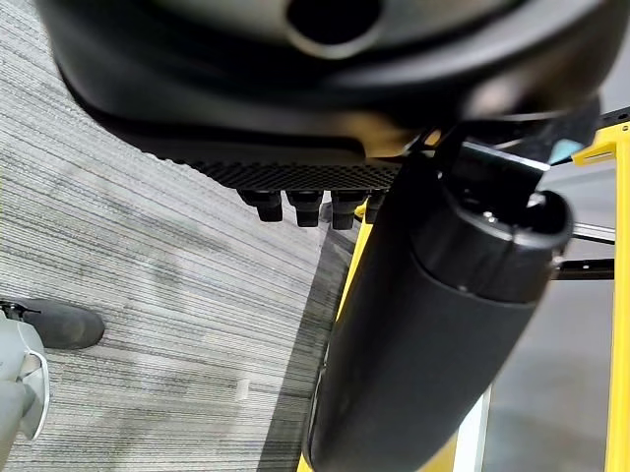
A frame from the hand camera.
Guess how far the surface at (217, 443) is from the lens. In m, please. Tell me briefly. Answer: Maybe 0.600 metres.
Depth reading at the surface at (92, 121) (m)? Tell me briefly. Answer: Close to 0.482 metres.
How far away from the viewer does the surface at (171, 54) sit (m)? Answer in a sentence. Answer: I'd say 0.046 metres.
